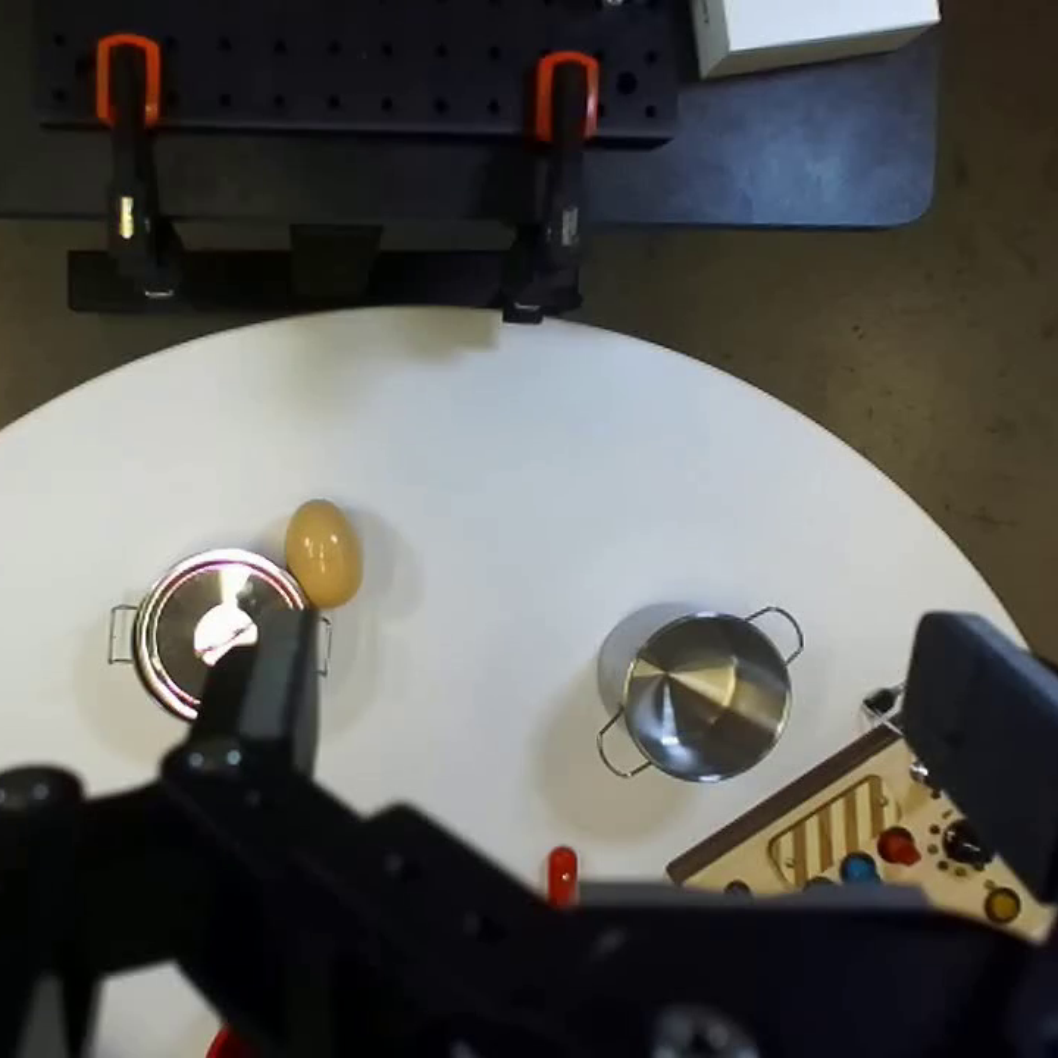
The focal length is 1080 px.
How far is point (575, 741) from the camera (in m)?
0.666
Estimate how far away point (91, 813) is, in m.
0.108
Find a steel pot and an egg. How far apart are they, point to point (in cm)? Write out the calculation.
Steel pot: at (695, 697), depth ~ 59.9 cm
Egg: at (325, 556), depth ~ 60.2 cm
Difference in the image plane ~ 22.0 cm
Depth difference = 60.2 - 59.9 = 0.3 cm
Distance = sqrt(difference in the image plane**2 + depth difference**2) = sqrt(22.0**2 + 0.3**2) = 22.0 cm
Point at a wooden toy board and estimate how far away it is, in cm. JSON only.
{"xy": [876, 825], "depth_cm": 65.7}
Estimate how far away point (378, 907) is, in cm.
8.6
